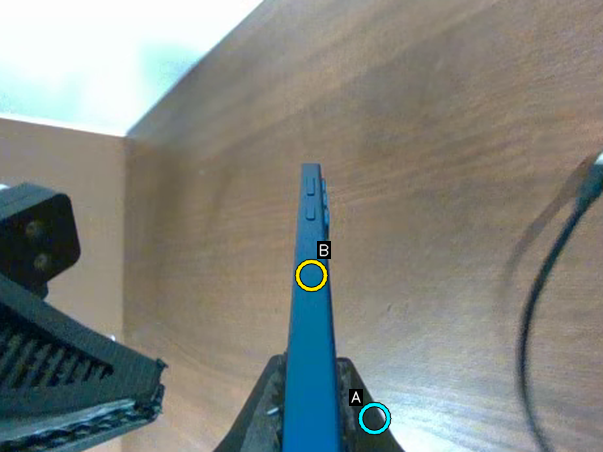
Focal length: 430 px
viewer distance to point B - 10.5 cm.
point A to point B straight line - 4.3 cm.
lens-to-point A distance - 6.6 cm.
